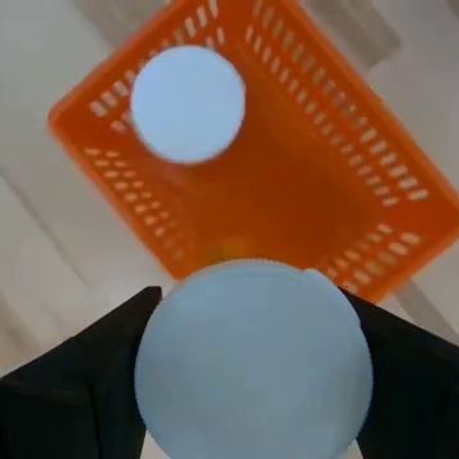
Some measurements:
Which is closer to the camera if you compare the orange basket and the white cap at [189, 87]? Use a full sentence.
Looking at the orange basket and the white cap at [189, 87], what sits nearer the lens is the white cap.
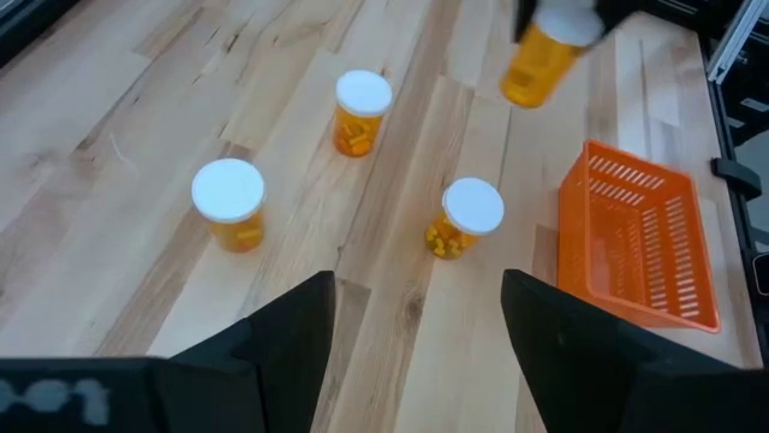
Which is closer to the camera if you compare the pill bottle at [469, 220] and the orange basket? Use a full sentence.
Looking at the pill bottle at [469, 220] and the orange basket, what sits nearer the lens is the pill bottle.
